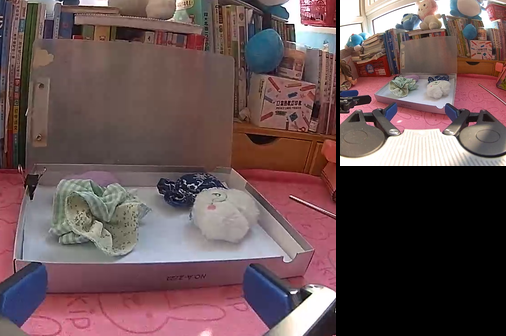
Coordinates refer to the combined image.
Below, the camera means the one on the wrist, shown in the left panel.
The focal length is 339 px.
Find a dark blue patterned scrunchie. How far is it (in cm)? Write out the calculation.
Position in the image: (187, 187)
Endpoints: (161, 195), (223, 184)
Size in the image = √((223 - 161)² + (195 - 184)²) = 63 px
True size ≈ 8.8 cm
Distance = focal length × true size / size in the image = 339 × 8.8 / 63 = 47.4 cm
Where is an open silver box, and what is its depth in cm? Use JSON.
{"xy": [159, 277], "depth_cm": 28.9}
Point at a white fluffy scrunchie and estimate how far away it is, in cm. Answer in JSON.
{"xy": [223, 212], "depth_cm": 38.0}
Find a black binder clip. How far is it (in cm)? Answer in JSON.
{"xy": [32, 182], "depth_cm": 39.9}
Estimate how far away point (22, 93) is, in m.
0.47
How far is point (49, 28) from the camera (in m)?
0.45
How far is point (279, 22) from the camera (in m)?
0.56
